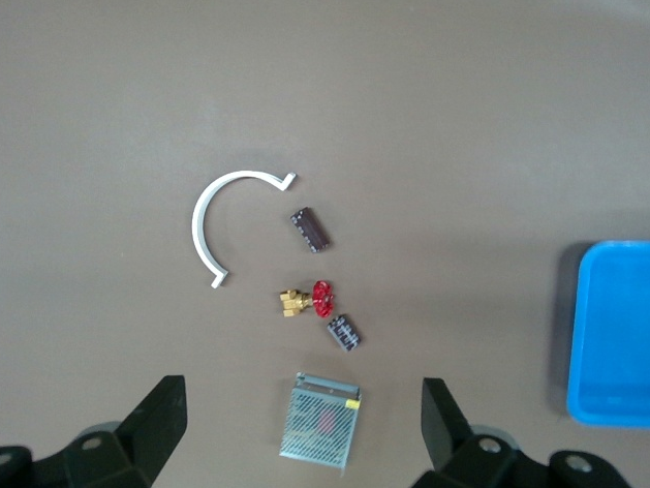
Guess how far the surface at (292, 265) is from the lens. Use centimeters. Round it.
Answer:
59
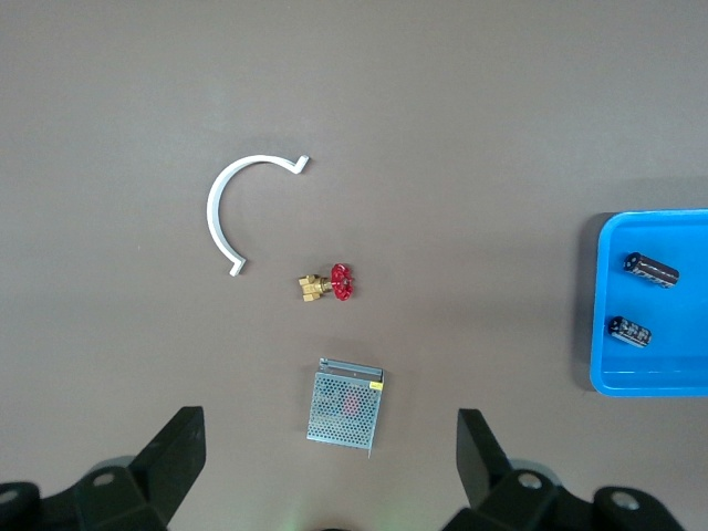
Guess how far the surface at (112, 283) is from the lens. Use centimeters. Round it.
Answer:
65
